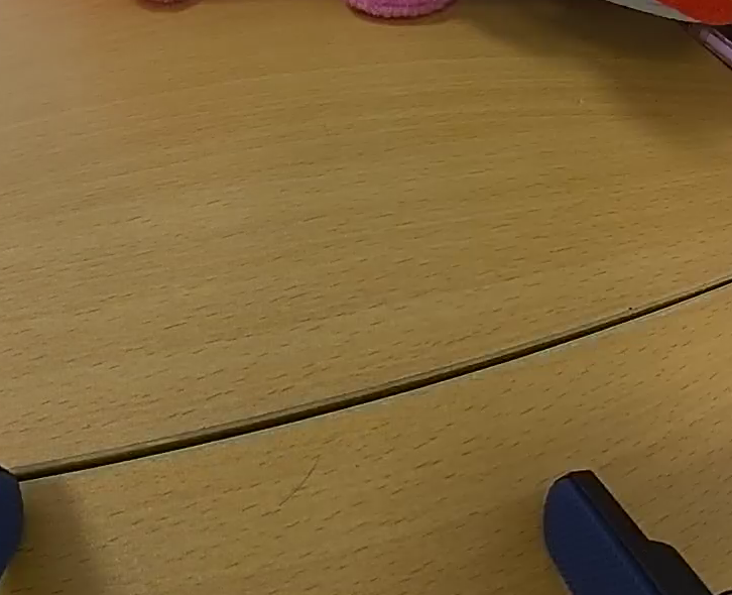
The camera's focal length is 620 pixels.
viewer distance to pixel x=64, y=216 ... 148 mm
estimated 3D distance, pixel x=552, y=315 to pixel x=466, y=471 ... 47 mm
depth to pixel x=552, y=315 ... 146 mm
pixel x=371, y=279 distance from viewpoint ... 146 mm
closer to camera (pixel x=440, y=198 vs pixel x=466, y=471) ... pixel x=466, y=471
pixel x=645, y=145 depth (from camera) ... 193 mm
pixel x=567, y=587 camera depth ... 109 mm
